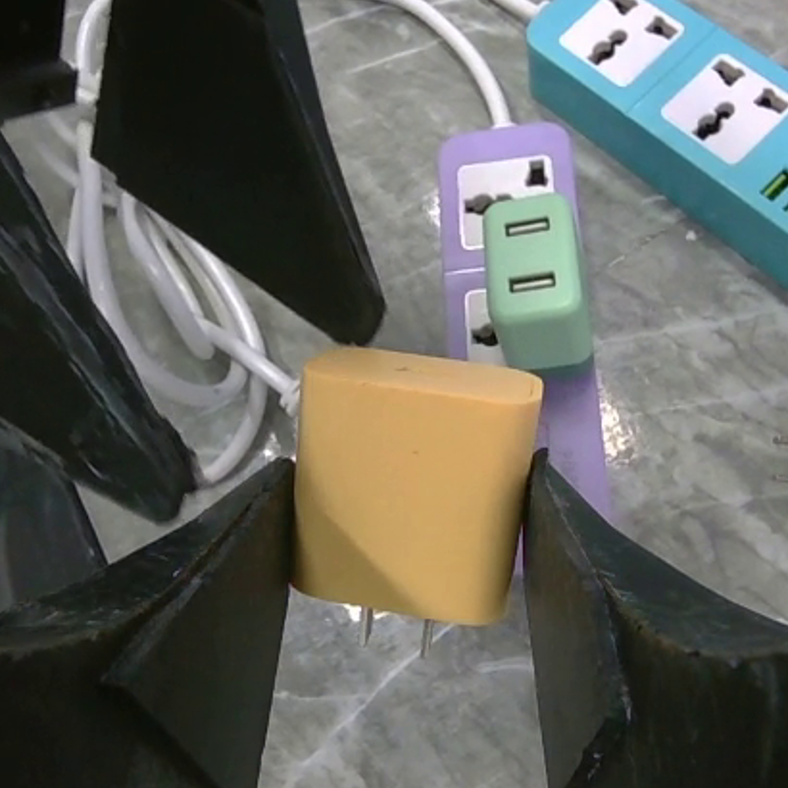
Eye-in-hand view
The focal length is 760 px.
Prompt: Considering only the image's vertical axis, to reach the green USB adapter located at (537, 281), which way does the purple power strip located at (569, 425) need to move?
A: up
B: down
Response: A

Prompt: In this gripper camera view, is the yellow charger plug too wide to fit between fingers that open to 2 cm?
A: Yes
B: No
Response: A

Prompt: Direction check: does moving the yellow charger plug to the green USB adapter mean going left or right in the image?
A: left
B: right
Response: B

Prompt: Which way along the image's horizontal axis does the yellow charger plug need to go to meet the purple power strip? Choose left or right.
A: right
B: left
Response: A

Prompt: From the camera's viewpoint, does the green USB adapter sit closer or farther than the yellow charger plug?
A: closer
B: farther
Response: B

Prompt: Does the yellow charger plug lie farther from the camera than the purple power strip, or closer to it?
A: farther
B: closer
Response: B

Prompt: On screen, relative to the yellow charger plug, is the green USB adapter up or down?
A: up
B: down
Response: A

